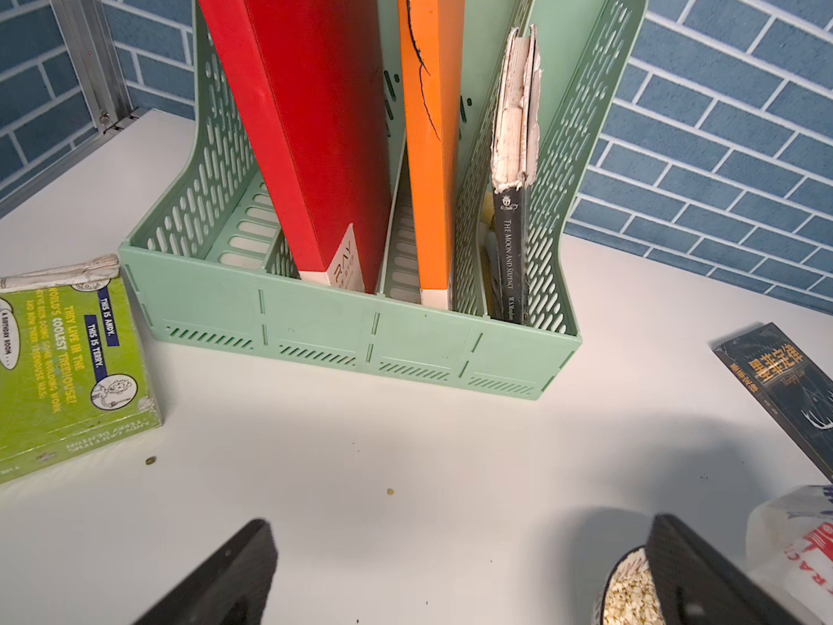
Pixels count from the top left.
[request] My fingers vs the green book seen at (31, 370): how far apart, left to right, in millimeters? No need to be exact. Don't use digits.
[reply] Left two hundred sixty-six millimetres
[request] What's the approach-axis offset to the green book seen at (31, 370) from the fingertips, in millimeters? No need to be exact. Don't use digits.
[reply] One hundred thirty-five millimetres
